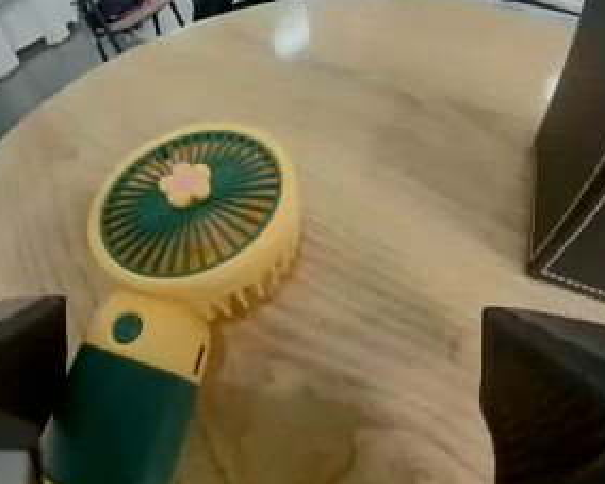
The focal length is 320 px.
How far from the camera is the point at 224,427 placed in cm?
10.4

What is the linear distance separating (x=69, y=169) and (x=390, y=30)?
0.291 metres

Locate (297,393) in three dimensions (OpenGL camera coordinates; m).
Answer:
(-0.001, -0.051, -0.110)

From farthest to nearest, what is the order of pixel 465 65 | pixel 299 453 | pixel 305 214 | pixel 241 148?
1. pixel 465 65
2. pixel 305 214
3. pixel 241 148
4. pixel 299 453

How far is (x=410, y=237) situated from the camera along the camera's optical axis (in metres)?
0.138

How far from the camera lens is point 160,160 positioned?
0.123m

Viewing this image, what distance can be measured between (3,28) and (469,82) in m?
4.477

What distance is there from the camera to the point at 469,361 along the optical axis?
0.110m

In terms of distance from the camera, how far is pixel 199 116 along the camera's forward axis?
0.200 metres

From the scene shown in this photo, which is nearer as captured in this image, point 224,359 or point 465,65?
point 224,359

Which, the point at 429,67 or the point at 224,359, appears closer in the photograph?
the point at 224,359

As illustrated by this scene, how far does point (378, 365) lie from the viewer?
113 mm

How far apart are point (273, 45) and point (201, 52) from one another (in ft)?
0.239

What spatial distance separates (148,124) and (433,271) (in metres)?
0.197

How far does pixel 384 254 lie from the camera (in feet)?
0.444

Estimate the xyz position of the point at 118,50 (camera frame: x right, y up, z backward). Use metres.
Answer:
(-0.993, 0.996, -1.357)

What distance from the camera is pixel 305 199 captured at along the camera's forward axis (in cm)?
15.4
